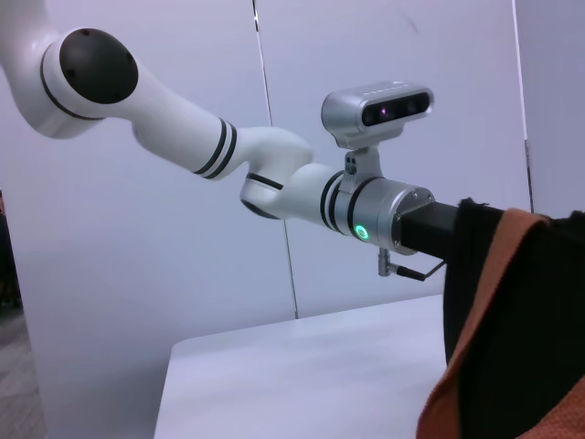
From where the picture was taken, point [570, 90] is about 80.0 cm away.
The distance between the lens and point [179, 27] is 81.3 cm.
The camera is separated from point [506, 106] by 89.0 cm.
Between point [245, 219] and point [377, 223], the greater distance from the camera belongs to point [245, 219].
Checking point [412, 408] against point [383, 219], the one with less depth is point [383, 219].
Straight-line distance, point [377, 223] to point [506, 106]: 53.4 cm.
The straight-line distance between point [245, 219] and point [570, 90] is 51.0 cm.
